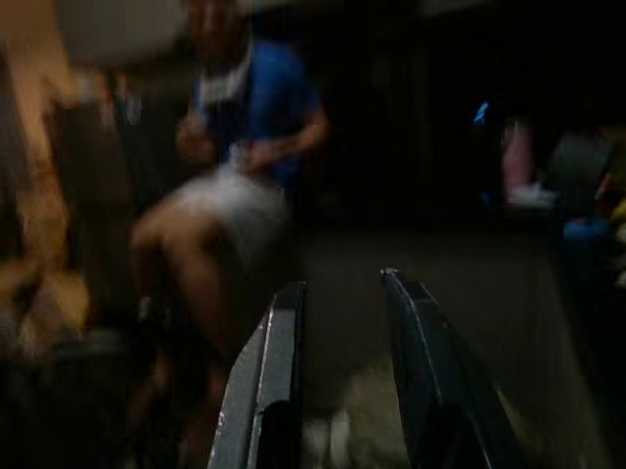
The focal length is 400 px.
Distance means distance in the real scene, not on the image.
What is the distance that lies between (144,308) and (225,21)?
776 mm

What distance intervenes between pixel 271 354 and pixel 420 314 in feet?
0.11

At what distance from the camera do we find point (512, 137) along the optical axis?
100.5cm

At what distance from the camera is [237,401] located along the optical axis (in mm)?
73

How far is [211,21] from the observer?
104.0 cm

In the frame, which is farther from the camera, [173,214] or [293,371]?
[173,214]

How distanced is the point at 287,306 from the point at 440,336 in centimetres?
3.2

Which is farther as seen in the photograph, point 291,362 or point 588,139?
point 588,139

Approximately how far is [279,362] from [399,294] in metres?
0.04

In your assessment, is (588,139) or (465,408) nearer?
(465,408)

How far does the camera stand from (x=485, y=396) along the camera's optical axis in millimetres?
69

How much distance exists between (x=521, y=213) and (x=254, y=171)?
27.67 inches

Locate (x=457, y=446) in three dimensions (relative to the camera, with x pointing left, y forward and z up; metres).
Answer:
(-0.024, 0.065, -0.038)

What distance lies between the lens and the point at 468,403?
2.67 inches

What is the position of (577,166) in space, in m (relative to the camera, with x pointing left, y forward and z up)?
(-0.582, 0.874, 0.126)

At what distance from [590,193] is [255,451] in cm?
101.4

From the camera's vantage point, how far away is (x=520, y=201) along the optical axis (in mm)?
1013

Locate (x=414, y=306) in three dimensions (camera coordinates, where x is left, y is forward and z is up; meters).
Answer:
(-0.021, 0.086, -0.018)

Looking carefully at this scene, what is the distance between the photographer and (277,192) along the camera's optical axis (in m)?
1.10

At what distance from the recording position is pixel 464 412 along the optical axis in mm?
66

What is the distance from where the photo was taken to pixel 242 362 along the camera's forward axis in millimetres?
79
